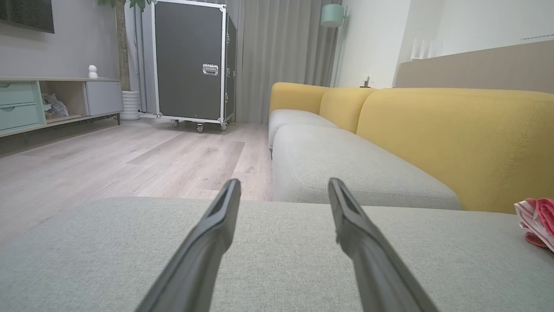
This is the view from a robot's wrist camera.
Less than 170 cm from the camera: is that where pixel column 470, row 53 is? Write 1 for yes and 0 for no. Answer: 1
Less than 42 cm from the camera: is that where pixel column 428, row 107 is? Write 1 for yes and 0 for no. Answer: 0
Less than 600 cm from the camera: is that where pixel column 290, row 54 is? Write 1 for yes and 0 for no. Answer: 1
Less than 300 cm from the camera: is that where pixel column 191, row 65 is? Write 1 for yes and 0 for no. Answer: 1
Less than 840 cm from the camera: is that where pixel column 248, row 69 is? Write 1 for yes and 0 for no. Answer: 1
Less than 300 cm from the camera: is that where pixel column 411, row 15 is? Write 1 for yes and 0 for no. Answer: 1
